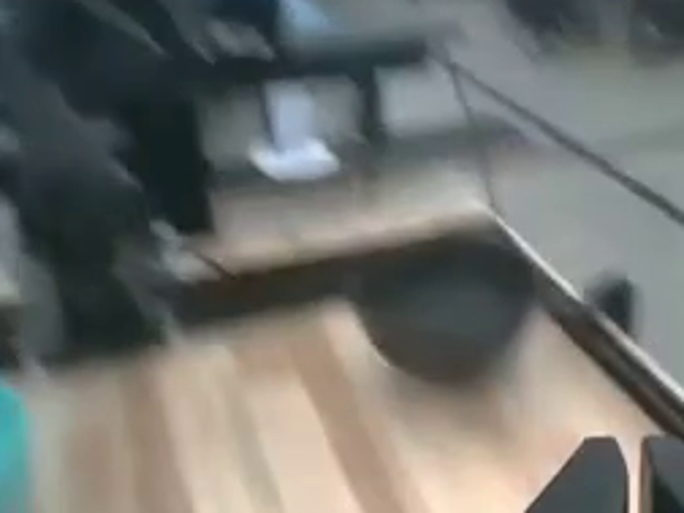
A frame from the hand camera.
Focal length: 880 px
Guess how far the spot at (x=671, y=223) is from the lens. 285 centimeters
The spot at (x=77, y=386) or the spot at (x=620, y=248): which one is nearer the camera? The spot at (x=77, y=386)
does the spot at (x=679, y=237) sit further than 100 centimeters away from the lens Yes
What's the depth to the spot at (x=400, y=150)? 357 centimeters
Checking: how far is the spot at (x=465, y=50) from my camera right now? 492 centimeters
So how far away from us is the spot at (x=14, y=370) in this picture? 77 centimeters
